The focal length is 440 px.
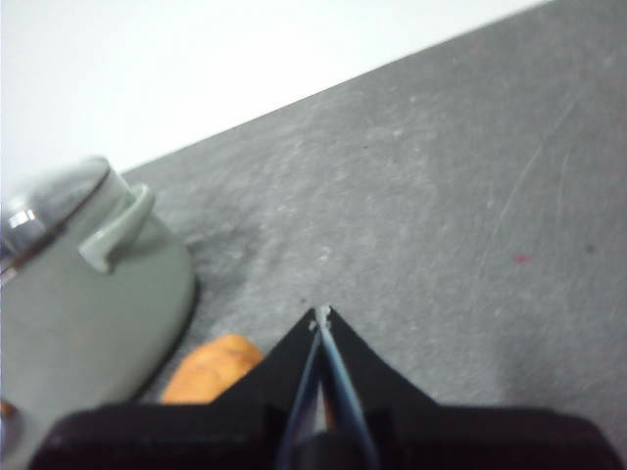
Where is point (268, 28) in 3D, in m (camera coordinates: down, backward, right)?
(-0.339, -0.733, -0.087)

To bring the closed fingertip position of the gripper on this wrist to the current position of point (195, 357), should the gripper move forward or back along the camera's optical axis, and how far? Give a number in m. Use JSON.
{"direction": "forward", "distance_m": 0.128}

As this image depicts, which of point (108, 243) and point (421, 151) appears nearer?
point (108, 243)

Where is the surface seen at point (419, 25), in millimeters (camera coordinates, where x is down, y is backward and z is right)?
(-324, -691, 153)

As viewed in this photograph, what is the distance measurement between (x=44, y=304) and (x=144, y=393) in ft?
0.358

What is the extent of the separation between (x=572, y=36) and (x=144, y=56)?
0.676 m

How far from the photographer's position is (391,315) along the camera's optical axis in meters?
0.292

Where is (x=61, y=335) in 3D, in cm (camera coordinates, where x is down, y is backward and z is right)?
(6.6, -28.5, -16.7)

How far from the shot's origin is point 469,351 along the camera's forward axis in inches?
9.67

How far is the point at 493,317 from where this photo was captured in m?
0.256

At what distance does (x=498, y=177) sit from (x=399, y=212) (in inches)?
3.26

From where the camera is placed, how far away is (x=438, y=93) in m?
0.537

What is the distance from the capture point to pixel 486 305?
0.265 metres

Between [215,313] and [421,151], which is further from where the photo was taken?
[421,151]

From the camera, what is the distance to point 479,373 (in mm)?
233

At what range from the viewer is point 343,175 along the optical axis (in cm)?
48.0

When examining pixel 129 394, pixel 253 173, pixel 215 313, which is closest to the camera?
pixel 129 394

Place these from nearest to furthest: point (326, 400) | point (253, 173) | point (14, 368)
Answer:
point (326, 400) → point (14, 368) → point (253, 173)

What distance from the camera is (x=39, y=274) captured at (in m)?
0.276

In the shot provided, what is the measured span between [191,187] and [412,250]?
0.448m

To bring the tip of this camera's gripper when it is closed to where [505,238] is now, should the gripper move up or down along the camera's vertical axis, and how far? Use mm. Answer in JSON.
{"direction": "up", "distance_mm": 23}

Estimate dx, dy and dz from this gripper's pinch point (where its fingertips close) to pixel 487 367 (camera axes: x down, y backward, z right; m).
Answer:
(0.045, -0.099, 0.087)

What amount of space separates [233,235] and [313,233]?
115mm

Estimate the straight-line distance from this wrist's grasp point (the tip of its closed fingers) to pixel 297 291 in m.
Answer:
0.227

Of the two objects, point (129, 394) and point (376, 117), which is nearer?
point (129, 394)

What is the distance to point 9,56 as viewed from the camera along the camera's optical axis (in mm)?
830

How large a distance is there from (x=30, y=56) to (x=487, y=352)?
950 millimetres
